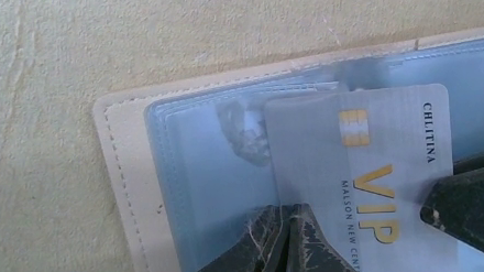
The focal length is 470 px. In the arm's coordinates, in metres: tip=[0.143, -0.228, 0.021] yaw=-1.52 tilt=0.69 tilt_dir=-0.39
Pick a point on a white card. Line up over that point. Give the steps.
White card: pixel (360, 143)
Where the gripper would land: (279, 202)
Gap right in the picture: about 0.019 m
Gap up in the picture: about 0.024 m
Picture right, in the arm's axes = (cos(yaw), sin(yaw)) = (cos(-1.52), sin(-1.52)) = (0.051, -0.999)
Picture up, in the arm's axes = (-sin(yaw), cos(yaw)) = (0.999, 0.051)
Move = gap right * picture right + gap up * picture up = 0.019 * (0.051, -0.999) + 0.024 * (0.999, 0.051) = (0.025, -0.018) m
Goal = tip + move = (0.143, -0.228) + (0.025, -0.018) = (0.168, -0.246) m
Distance to move = sqrt(0.025^2 + (-0.018)^2) = 0.031 m
Lined up before the move (within 0.02 m)? 0.031 >= 0.02, so no
